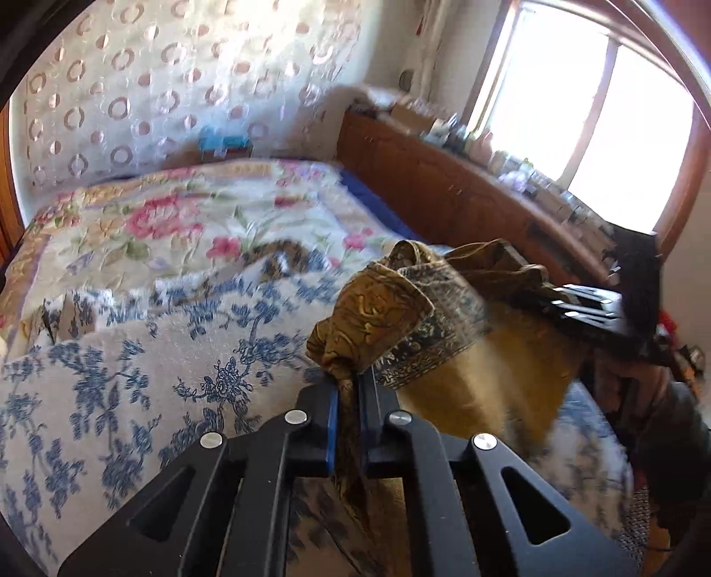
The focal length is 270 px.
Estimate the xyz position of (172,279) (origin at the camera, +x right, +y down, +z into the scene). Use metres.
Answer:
(-0.383, -0.044, 0.508)

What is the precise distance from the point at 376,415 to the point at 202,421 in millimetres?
118

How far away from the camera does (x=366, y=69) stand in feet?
4.673

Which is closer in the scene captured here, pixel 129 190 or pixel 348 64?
pixel 129 190

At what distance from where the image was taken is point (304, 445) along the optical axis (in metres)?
0.071

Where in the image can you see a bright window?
(591,111)

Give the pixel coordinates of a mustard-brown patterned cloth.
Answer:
[386,306]

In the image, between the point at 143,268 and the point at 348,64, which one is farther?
the point at 348,64

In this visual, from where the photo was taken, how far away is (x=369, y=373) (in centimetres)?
10.7

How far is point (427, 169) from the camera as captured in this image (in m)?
1.297

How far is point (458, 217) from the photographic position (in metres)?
1.236

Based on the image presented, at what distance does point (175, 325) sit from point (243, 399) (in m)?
0.079

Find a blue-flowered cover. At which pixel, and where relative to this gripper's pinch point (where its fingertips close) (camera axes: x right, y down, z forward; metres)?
(133,363), offset (-0.149, 0.010, 0.013)

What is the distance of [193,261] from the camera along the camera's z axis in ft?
1.872

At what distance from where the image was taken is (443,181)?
1.245 metres

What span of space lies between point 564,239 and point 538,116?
33.19 inches

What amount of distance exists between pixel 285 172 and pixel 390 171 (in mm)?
712

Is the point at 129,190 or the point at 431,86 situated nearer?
the point at 129,190

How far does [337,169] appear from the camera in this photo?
1.250m

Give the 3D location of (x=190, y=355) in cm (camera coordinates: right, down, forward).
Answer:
(-11.0, 3.9, 16.5)

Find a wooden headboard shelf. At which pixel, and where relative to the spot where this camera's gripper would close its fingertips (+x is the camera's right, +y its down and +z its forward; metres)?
(466, 177), offset (0.563, -0.620, 1.008)
